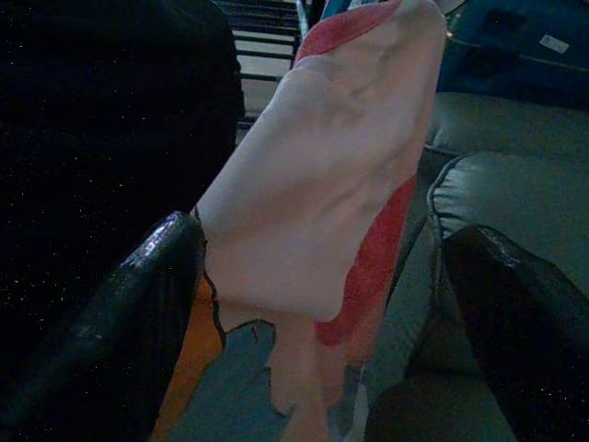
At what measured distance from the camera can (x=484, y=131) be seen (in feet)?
1.561

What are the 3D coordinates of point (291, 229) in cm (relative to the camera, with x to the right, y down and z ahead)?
(-0.1, 0.4, 12.2)

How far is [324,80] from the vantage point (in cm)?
14.2

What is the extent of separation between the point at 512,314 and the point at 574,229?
376 mm

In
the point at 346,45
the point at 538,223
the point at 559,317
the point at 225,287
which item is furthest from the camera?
the point at 538,223

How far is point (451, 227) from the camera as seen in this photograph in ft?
1.285

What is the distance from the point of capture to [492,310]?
0.080 meters

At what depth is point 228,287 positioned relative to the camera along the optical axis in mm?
112

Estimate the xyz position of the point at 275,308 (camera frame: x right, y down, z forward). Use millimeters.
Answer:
(-6, 29, 120)

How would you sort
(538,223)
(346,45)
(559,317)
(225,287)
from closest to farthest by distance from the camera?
1. (559,317)
2. (225,287)
3. (346,45)
4. (538,223)

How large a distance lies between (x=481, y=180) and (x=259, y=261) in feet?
1.202

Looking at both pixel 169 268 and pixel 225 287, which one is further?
pixel 225 287

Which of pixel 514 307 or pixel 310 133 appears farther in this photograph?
pixel 310 133

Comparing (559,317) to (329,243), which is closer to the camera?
(559,317)

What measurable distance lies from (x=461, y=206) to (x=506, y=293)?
1.150 feet

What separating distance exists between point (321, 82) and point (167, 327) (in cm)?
10.5

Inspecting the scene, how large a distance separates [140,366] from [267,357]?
0.065m

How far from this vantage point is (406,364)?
41.4 cm

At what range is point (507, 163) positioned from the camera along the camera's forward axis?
419mm

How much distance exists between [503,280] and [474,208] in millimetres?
346

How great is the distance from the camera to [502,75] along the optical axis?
59.2cm

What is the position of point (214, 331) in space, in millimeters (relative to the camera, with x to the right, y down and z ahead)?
(-24, 35, 112)

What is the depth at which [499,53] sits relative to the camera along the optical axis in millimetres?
570
